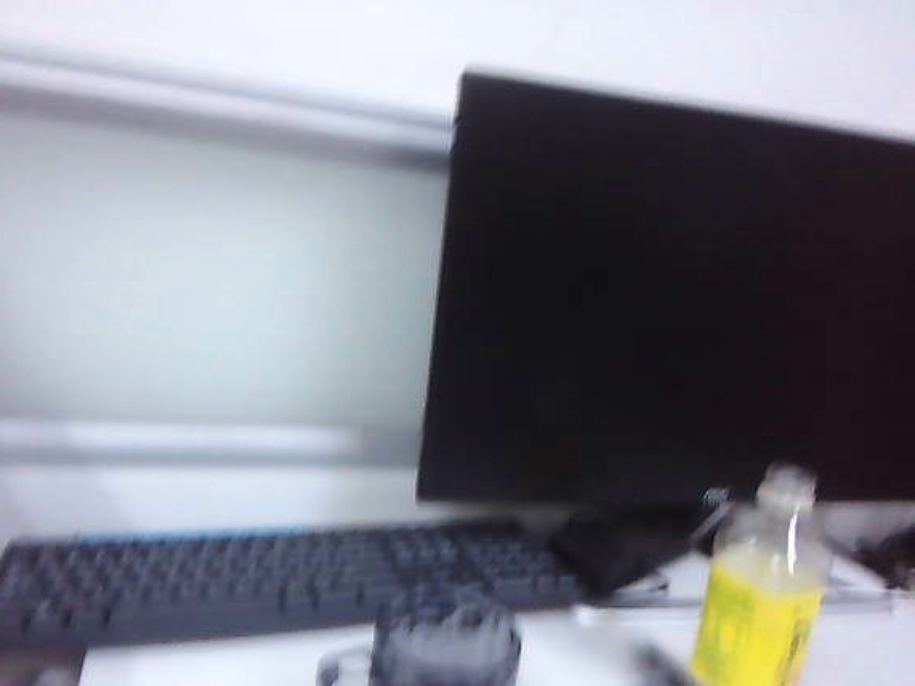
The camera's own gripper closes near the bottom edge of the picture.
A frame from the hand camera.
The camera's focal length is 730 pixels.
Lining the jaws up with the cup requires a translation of 2.1 cm right and 20.7 cm down.
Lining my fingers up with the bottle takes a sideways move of 22.3 cm right.
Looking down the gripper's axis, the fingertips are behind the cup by 16.7 cm.
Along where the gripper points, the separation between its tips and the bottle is 26.4 cm.
